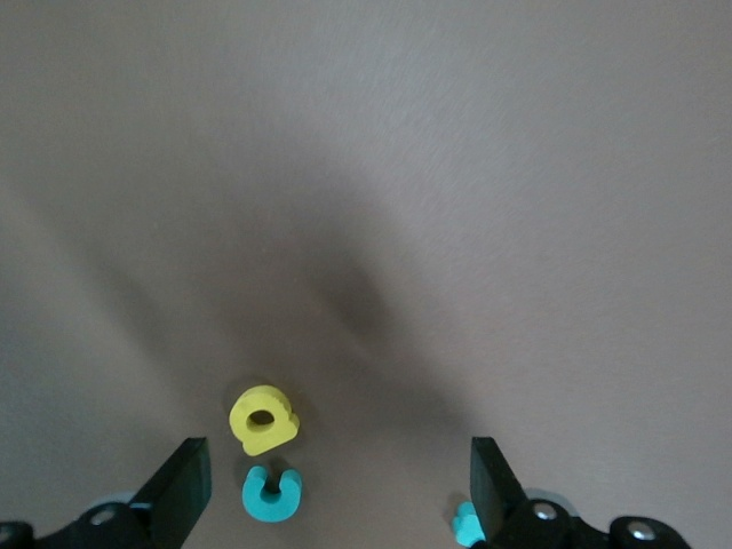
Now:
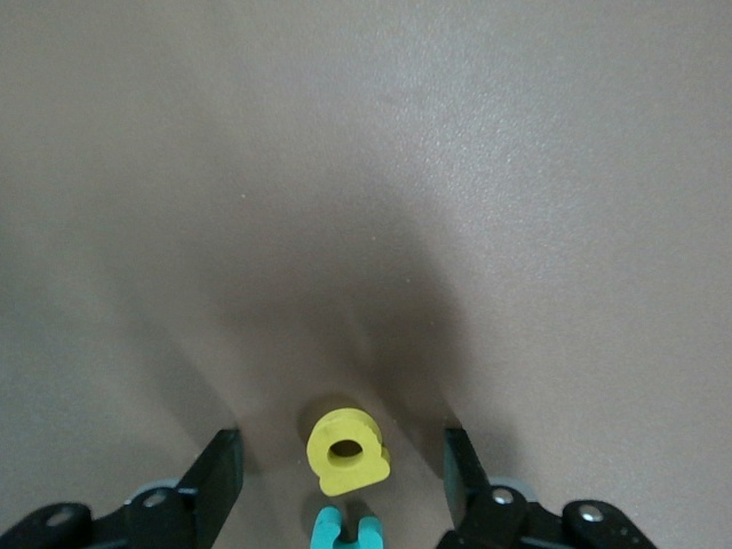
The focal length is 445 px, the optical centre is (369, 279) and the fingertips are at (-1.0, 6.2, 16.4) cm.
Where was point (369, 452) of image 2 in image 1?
[279, 418]
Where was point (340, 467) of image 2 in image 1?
[257, 432]
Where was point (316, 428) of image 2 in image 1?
[236, 403]
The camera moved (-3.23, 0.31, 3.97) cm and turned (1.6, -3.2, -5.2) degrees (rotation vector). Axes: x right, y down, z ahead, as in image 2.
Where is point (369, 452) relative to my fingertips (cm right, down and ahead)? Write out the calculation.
Same point in image 1: (279, 418)
Lens distortion: small
Corrected for the turn = (279, 418) rotated by (-1.6, 3.2, 5.2) degrees = (291, 423)
Parallax in x = 291 − 369 = -78 px
Pixels from centre = 291 − 369 = -78 px
Depth = (focal length × move right − pixels from centre × move ahead) / parallax = (445 × (-3.23) − (-78) × 3.97) / (-78) = (-1437.35 − (-309.66)) / (-78) = -1127.69 / (-78) = 14.5 cm
Right of the camera = (x − centre x) × depth / focal length = (369 − 369) × 14.5 / 445 = 0.0 cm
Down from the camera = (y − centre y) × depth / focal length = (452 − 279) × 14.5 / 445 = 5.6 cm
Offset = (right, down, depth) − fingertips = (0.0, 5.6, 14.5) − (-1.0, 6.2, 16.4) = (1.0, -0.6, -1.9) cm
Would the fingertips close on that exact spot? yes
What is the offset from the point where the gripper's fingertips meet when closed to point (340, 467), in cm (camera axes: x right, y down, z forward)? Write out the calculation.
Same point in image 1: (257, 432)
Lens distortion: small
Corrected for the turn = (257, 432) rotated by (-1.6, 3.2, 5.2) degrees = (268, 434)
Parallax in x = 268 − 340 = -72 px
Pixels from centre = 268 − 369 = -101 px
Depth = (focal length × move right − pixels from centre × move ahead) / parallax = (445 × (-3.23) − (-101) × 3.97) / (-72) = (-1437.35 − (-400.97)) / (-72) = -1036.38 / (-72) = 14.4 cm
Right of the camera = (x − centre x) × depth / focal length = (340 − 369) × 14.4 / 445 = -0.9 cm
Down from the camera = (y − centre y) × depth / focal length = (467 − 279) × 14.4 / 445 = 6.1 cm
Offset = (right, down, depth) − fingertips = (-0.9, 6.1, 14.4) − (-1.0, 6.2, 16.4) = (0.1, -0.1, -2.0) cm
Would the fingertips close on that exact spot? yes
